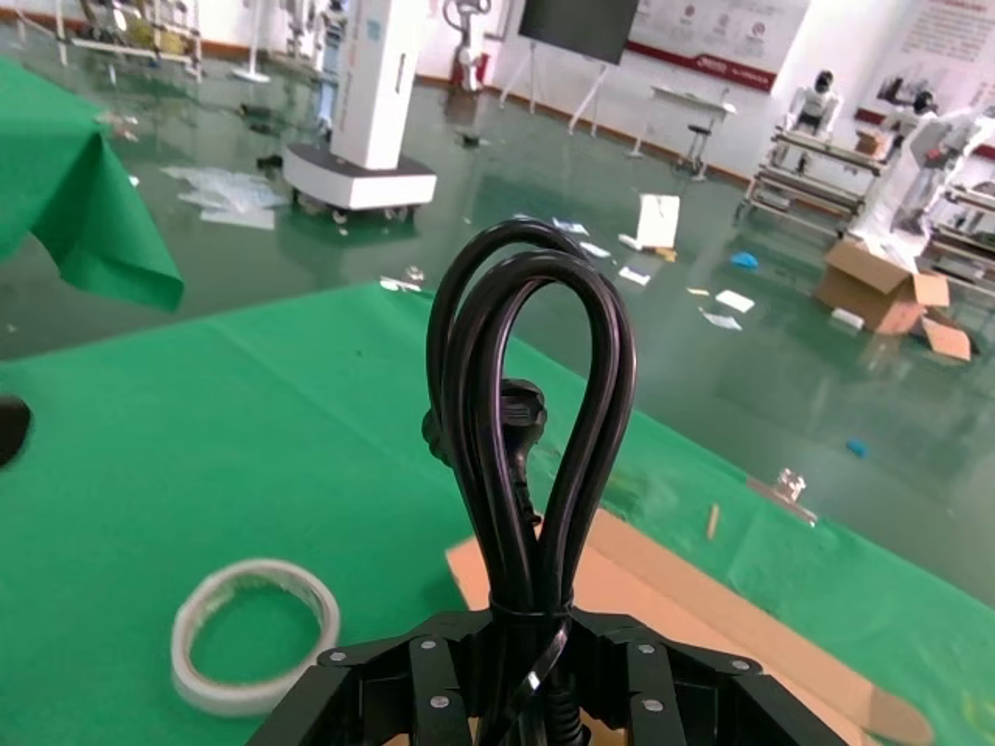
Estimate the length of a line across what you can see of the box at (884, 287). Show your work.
Real size ≈ 39.0 cm
Edges: (867, 328), (894, 265)
Apparent size = √((894 − 867)² + (328 − 265)²) = 69 px
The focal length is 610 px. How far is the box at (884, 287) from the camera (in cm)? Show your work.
Distance from the camera = focal length × real size ÷ apparent size = 610 × 39.0 ÷ 69 = 344.8 cm
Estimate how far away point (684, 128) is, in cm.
703.8
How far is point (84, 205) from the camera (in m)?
1.065
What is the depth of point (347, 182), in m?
2.786
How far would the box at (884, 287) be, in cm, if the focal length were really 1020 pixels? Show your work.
Distance from the camera = focal length × real size ÷ apparent size = 1020 × 39.0 ÷ 69 = 576.5 cm
